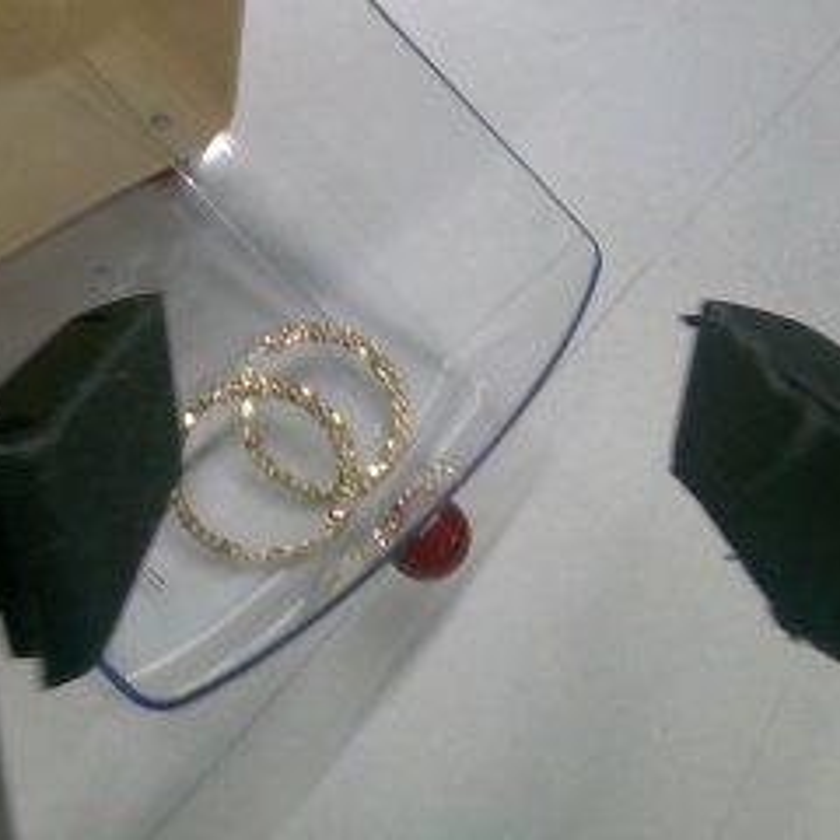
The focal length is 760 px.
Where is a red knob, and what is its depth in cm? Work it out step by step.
Location: (435, 540)
Endpoints: (413, 575), (468, 520)
Size in the image = √((468 - 413)² + (575 - 520)²) = 78 px
Real size ≈ 1.5 cm
Distance = focal length · real size / size in the image = 760 · 1.5 / 78 = 14.6 cm
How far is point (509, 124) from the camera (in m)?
0.267
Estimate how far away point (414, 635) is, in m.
0.171
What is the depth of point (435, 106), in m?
0.263
